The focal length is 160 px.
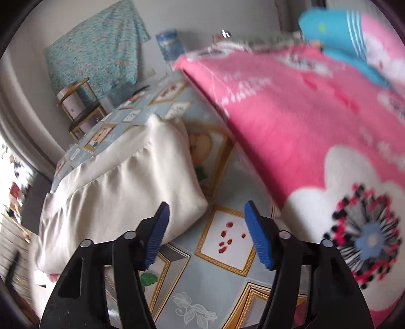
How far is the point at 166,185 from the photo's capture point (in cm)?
20.2

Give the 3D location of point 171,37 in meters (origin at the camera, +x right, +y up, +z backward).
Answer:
(-0.374, 1.382, -1.220)

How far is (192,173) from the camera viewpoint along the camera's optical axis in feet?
0.650

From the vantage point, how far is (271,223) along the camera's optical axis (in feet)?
0.286

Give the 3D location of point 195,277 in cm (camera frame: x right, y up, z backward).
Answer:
(-1.4, -13.8, -15.8)

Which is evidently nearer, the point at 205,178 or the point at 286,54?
the point at 205,178

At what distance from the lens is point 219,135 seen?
28.1 centimetres

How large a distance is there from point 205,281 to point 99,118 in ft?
6.821

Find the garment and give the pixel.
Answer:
(121, 187)

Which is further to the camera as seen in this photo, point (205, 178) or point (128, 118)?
point (128, 118)

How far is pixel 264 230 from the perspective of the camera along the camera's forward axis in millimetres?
81

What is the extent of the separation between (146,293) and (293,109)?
1.295 feet

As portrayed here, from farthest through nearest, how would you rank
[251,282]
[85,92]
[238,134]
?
[85,92] → [238,134] → [251,282]

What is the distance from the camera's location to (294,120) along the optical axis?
0.233 meters

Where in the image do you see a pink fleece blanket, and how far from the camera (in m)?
(291, 121), 0.232 m

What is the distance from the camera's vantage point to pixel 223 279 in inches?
5.78

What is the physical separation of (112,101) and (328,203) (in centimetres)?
195.7

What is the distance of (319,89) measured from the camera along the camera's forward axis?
0.294 metres

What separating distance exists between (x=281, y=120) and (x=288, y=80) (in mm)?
217
